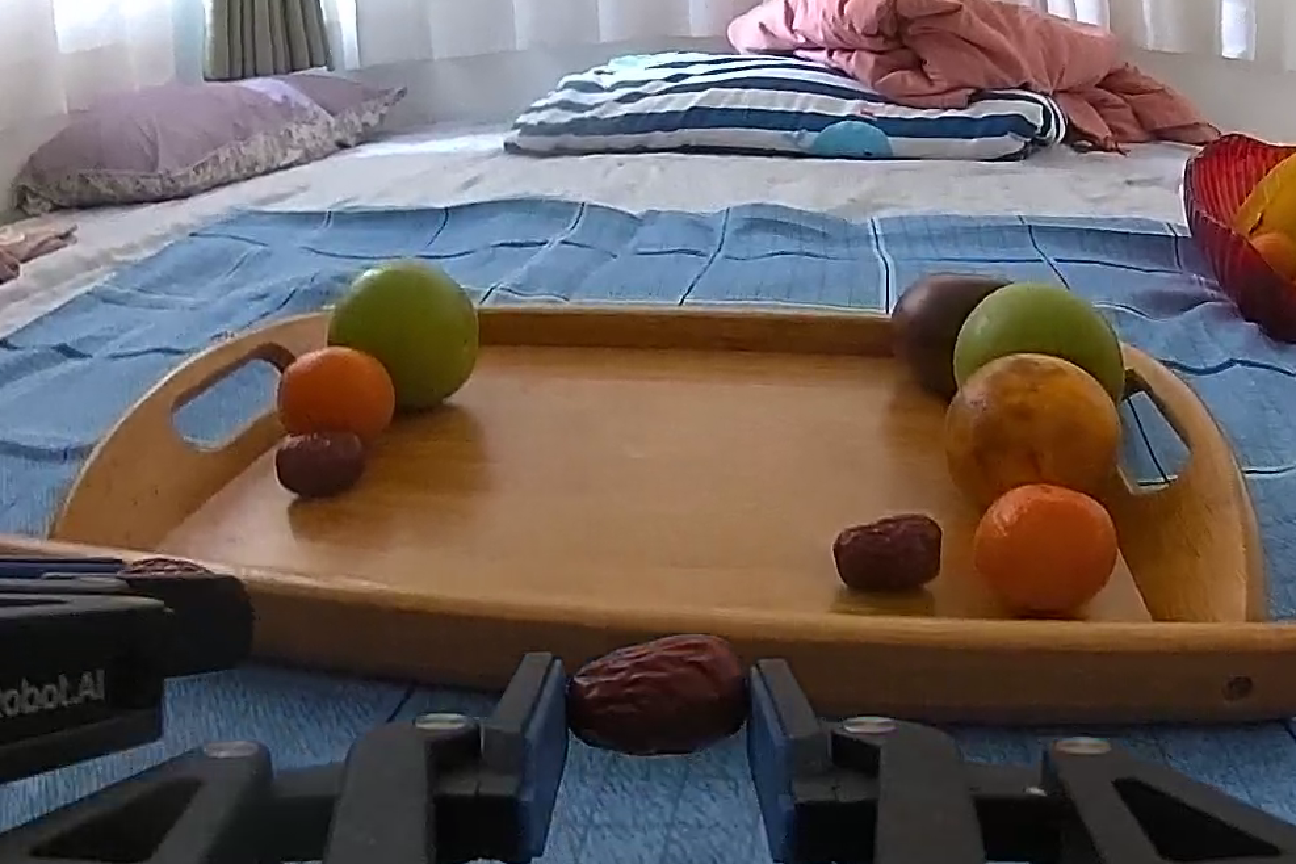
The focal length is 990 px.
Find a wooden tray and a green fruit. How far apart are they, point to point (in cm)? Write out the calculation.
Wooden tray: at (628, 472), depth ≈ 33.2 cm
Green fruit: at (402, 311), depth ≈ 36.5 cm
Offset across the image ≈ 10.6 cm
Depth offset = 36.5 - 33.2 = 3.3 cm
Straight-line distance = √(offset across the image² + depth offset²) = √(10.6² + 3.3²) = 11.1 cm
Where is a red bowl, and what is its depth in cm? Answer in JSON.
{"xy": [1227, 170], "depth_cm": 55.5}
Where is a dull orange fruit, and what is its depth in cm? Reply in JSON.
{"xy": [1044, 542], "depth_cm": 23.1}
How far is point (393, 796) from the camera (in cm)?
7.9
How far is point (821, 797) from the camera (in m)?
0.095
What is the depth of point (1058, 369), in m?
0.273
